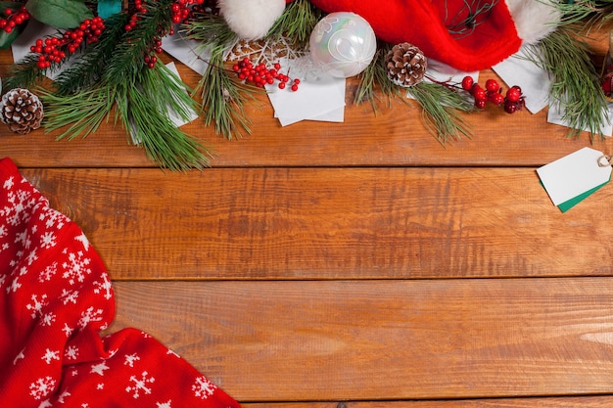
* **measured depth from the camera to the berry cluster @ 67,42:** 41 in
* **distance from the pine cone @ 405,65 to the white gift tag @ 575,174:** 10 in
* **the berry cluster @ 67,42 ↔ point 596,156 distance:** 25 in
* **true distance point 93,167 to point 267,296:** 10 in
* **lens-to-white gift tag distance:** 41 in
